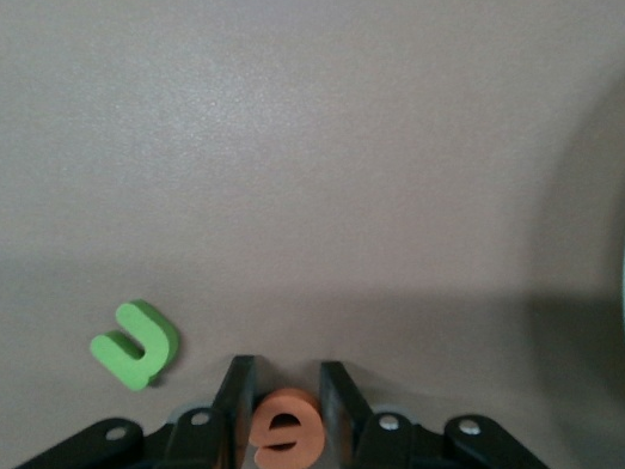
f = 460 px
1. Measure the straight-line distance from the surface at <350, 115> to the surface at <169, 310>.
Just about 92 millimetres.
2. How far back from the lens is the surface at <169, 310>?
Approximately 164 millimetres.
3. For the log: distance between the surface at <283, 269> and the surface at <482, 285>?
It's about 66 millimetres.
